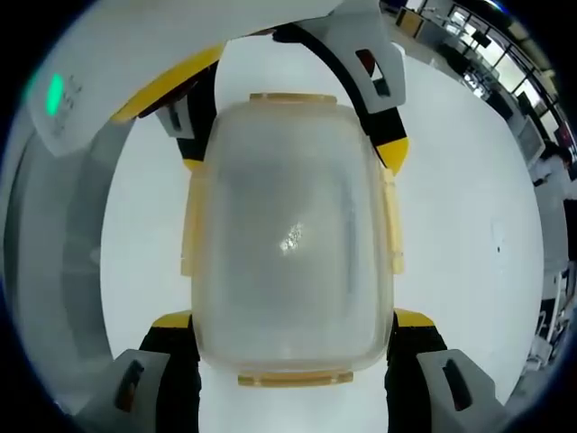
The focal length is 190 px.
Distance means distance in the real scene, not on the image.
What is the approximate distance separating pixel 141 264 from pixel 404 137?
243mm

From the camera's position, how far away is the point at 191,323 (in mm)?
77

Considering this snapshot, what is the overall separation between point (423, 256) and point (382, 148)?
14.0cm

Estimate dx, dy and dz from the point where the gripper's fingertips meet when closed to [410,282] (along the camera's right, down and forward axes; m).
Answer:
(0.109, 0.006, 0.031)

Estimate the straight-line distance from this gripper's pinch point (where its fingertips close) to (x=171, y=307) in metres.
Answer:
0.130

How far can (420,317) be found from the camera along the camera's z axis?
2.97 inches

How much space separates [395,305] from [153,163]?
30.5cm

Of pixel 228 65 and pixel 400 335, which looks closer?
pixel 400 335

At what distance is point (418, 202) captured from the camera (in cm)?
17.8

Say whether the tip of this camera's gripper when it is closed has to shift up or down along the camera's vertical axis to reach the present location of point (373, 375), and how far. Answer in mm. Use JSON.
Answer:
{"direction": "down", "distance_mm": 103}

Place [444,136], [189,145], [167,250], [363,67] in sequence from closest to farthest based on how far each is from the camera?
[363,67] < [189,145] < [167,250] < [444,136]

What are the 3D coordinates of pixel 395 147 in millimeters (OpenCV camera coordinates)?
(57, -40, 87)

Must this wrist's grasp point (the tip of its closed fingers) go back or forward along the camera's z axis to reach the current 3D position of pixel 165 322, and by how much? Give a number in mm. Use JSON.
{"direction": "back", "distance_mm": 57}

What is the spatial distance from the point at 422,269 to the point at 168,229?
0.262 metres

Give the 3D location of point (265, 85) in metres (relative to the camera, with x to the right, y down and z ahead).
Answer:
(-0.034, -0.183, 0.208)

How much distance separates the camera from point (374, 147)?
9.0cm

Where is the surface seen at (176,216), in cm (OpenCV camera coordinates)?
(-11.3, -0.5, 16.5)

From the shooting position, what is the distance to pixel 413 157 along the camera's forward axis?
0.631ft

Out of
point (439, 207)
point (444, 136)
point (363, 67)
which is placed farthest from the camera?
point (444, 136)

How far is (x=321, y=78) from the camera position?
0.218m

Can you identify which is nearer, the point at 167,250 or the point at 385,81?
the point at 385,81

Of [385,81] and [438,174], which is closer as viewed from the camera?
[385,81]

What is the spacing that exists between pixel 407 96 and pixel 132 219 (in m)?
0.430

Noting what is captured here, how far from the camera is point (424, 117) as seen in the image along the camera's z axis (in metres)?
0.215

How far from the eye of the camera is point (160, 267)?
0.153 meters

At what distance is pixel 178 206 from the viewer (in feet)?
0.548

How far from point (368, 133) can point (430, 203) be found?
0.157 metres
